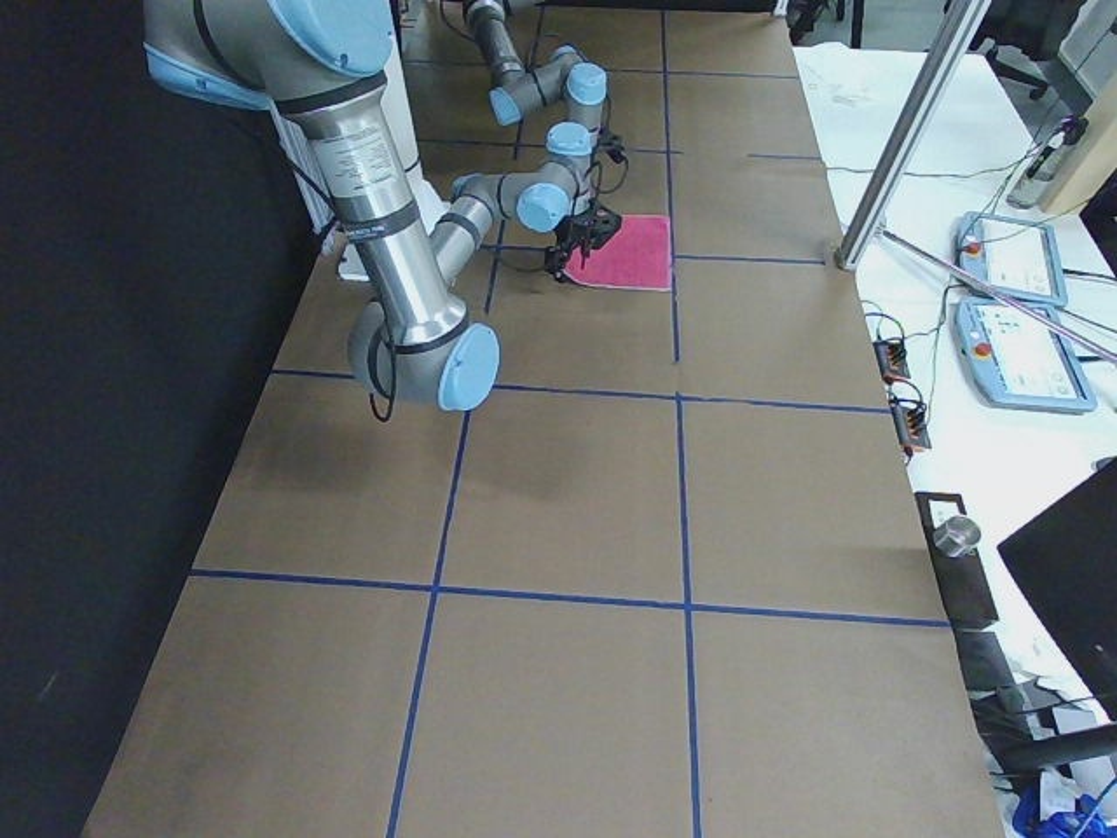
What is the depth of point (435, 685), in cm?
93.8
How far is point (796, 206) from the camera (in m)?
1.57
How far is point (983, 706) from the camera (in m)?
1.00
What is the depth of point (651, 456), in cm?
116.2
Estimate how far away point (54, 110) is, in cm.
77.7
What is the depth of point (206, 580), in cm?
102.6
